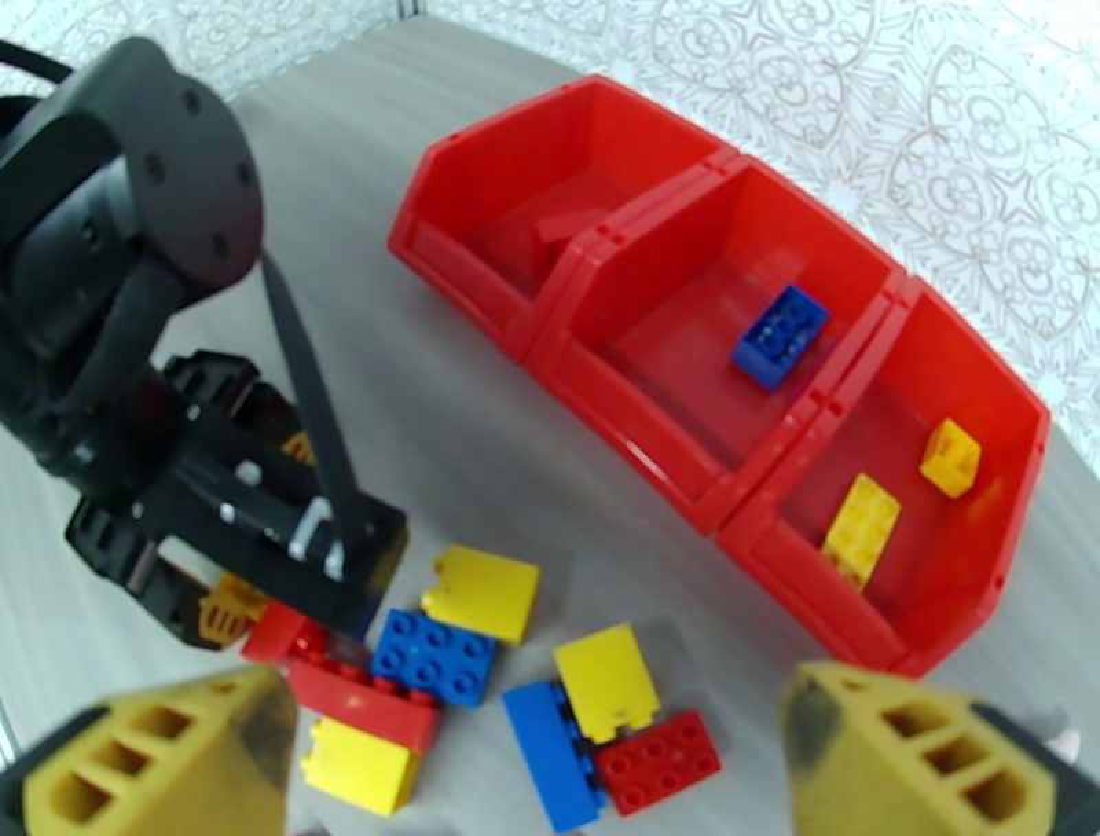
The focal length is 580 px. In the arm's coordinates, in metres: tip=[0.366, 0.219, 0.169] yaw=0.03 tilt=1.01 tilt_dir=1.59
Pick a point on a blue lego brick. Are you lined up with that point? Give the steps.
Blue lego brick: at (558, 765)
Spot straight below the gripper: (546, 718)
Offset right in the picture ≈ 0.004 m
Offset up in the picture ≈ -0.019 m
Picture right, in the arm's axes = (cos(yaw), sin(yaw)) = (cos(0.03), sin(0.03)) = (1.000, 0.030)
Picture up, in the arm's axes = (-sin(yaw), cos(yaw)) = (-0.030, 1.000)
Move = offset right × picture right + offset up × picture up = 0.004 × (1.000, 0.030) + (-0.019) × (-0.030, 1.000) = (0.005, -0.019) m
New position = tip + move = (0.366, 0.219) + (0.005, -0.019) = (0.371, 0.200) m
Distance to move = √(0.005² + (-0.019)²) = 0.01965 m
Lined up (within 0.02 m)? 0.01965 < 0.02, so yes
